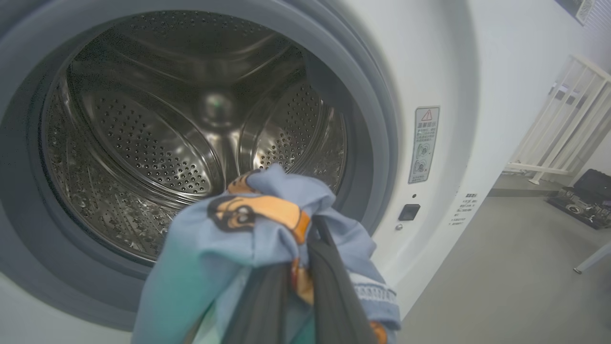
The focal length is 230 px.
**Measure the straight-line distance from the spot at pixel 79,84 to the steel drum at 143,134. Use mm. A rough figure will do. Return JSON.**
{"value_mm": 123}

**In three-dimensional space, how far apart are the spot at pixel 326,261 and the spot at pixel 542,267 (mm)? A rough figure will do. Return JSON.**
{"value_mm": 1450}

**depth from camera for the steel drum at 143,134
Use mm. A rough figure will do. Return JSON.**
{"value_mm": 462}

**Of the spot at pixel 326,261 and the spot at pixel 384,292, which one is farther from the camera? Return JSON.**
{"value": "spot at pixel 384,292"}

